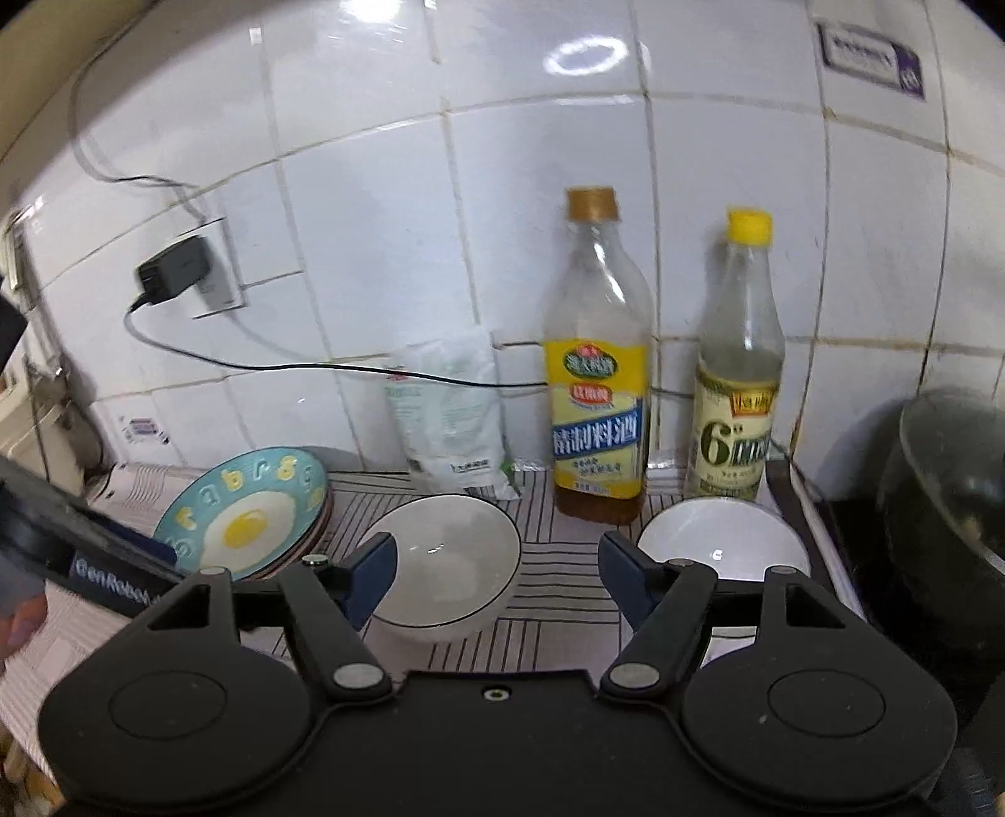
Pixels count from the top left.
The oil bottle at (x=598, y=322) and the smaller white bowl at (x=458, y=545): which is further from the camera?

Of the pair the oil bottle at (x=598, y=322) and the smaller white bowl at (x=458, y=545), the one farther out is the smaller white bowl.

3.7cm: is the oil bottle at (x=598, y=322) wider than that? True or false?

True

